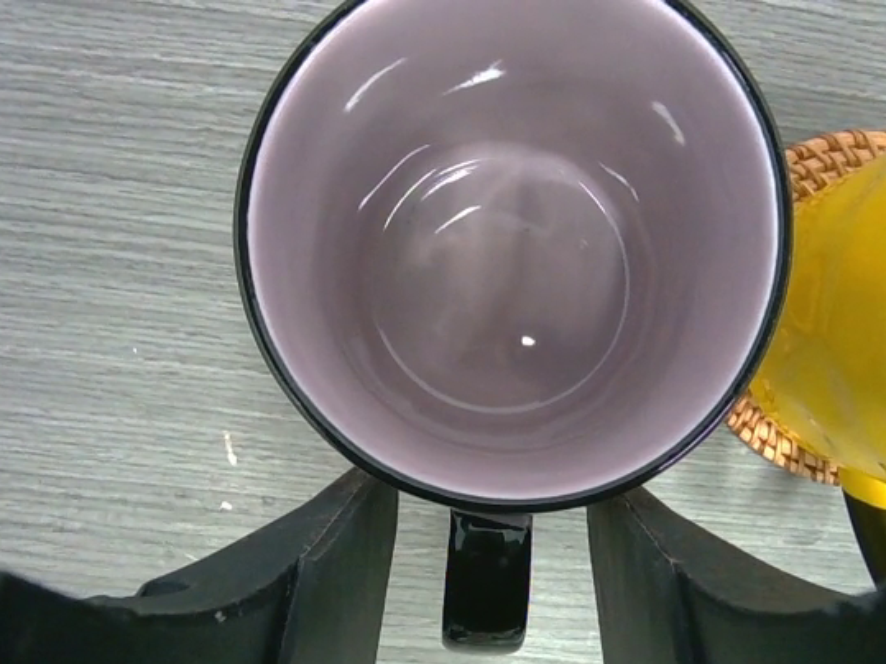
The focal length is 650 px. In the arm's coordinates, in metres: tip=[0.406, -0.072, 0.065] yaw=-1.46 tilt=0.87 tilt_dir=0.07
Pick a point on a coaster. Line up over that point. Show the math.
Coaster: pixel (821, 160)
Where the gripper would land: (488, 470)
Offset right in the picture ≈ 0.099 m
Offset up in the picture ≈ 0.088 m
Picture right, in the arm's axes = (cos(yaw), sin(yaw)) = (cos(-1.46), sin(-1.46)) = (0.111, -0.994)
Picture up, in the arm's axes = (-sin(yaw), cos(yaw)) = (0.994, 0.111)
Move = offset right × picture right + offset up × picture up = 0.099 × (0.111, -0.994) + 0.088 × (0.994, 0.111) = (0.098, -0.089) m
Goal = tip + move = (0.406, -0.072) + (0.098, -0.089) = (0.504, -0.161) m
Distance to move = √(0.098² + (-0.089)²) = 0.132 m
Lined up before moving (within 0.02 m)? 0.132 ≥ 0.02, so no
